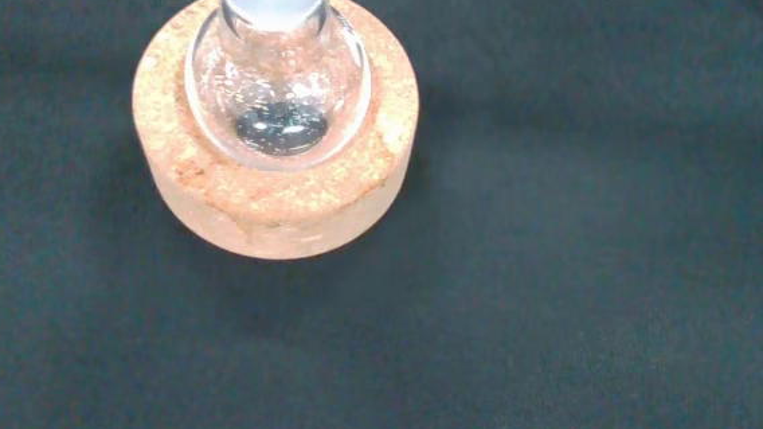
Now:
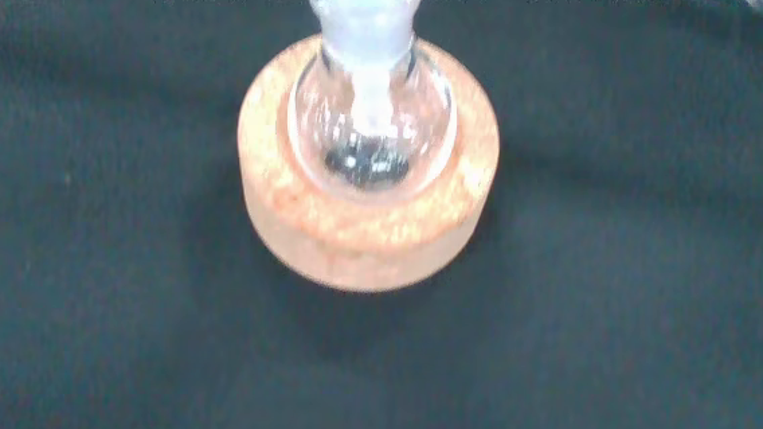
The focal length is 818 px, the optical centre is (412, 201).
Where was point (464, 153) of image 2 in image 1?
[381, 109]
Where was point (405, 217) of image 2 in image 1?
[322, 181]
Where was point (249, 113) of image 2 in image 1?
[143, 84]
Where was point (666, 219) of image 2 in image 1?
[599, 156]
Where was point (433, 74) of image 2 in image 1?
[343, 28]
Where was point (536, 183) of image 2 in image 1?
[463, 130]
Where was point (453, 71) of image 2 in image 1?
[364, 23]
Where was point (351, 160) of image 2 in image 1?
[260, 125]
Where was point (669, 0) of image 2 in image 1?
out of view
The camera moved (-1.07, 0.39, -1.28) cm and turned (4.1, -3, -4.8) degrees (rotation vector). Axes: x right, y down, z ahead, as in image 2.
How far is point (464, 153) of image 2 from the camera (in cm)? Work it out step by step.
Match in image 1: (381, 109)
Lens distortion: small
Corrected for the turn = (381, 109) rotated by (-4.1, 3, 4.8) degrees = (429, 167)
Shift in x = 429 - 464 = -35 px
Pixels from centre = 429 - 412 = 17 px
Depth = (focal length × move right - pixels from centre × move ahead) / shift = (818 × (-1.07) - 17 × (-1.28)) / (-35) = (-875.26 - (-21.76)) / (-35) = -853.5 / (-35) = 24.4 cm
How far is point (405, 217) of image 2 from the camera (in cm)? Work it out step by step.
Match in image 1: (322, 181)
Lens distortion: small
Corrected for the turn = (322, 181) rotated by (-4.1, 3, 4.8) degrees = (365, 234)
Shift in x = 365 - 405 = -40 px
Pixels from centre = 365 - 412 = -47 px
Depth = (focal length × move right - pixels from centre × move ahead) / shift = (818 × (-1.07) - (-47) × (-1.28)) / (-40) = (-875.26 - 60.16) / (-40) = -935.42 / (-40) = 23.4 cm
